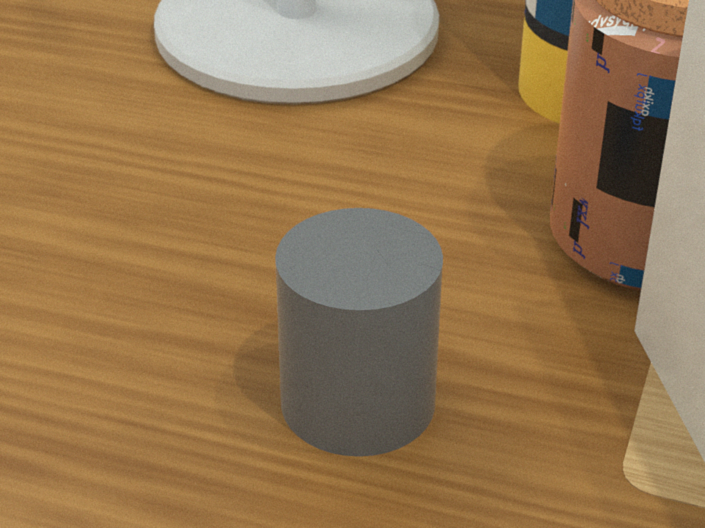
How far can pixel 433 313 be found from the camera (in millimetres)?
492

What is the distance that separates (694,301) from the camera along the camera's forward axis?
0.502 metres

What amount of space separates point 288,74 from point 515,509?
11.27 inches

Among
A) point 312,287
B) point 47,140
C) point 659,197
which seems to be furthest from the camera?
point 47,140

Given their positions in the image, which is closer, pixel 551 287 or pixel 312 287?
pixel 312 287

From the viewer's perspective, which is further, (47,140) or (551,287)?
(47,140)

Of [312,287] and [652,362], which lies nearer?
[312,287]

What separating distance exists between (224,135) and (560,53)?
164 mm

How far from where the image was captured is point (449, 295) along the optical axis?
585 mm

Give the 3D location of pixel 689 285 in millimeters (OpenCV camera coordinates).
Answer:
(120, 8, 505)

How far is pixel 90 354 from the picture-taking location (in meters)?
0.556

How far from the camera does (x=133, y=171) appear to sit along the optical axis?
2.154 ft

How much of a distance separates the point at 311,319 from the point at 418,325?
0.121ft

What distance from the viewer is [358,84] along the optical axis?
702 millimetres

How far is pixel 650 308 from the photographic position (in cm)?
54.7

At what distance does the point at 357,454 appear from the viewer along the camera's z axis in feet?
1.680

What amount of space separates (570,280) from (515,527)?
140 millimetres

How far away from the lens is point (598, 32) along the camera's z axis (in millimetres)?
530

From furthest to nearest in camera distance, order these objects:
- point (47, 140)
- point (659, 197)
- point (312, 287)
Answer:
1. point (47, 140)
2. point (659, 197)
3. point (312, 287)

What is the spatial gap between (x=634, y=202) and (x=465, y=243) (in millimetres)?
86

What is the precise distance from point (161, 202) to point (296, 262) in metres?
0.163

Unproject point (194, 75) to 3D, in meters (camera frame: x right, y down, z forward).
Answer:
(-0.079, -0.094, 0.712)

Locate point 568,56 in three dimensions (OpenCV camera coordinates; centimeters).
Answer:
(8.6, -8.2, 56.5)
